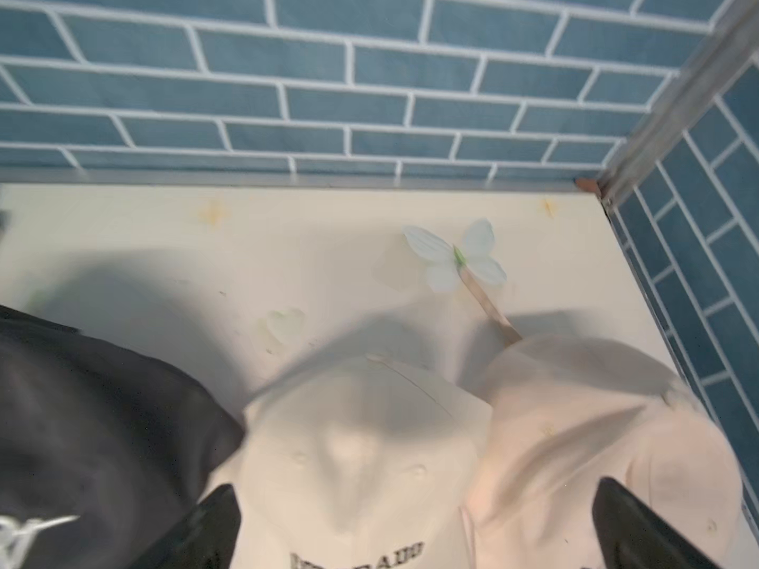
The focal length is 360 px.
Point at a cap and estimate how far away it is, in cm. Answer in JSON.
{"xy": [350, 473], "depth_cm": 19.8}
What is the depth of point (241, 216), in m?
0.36
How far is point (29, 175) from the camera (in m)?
0.34
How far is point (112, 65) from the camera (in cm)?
30.1
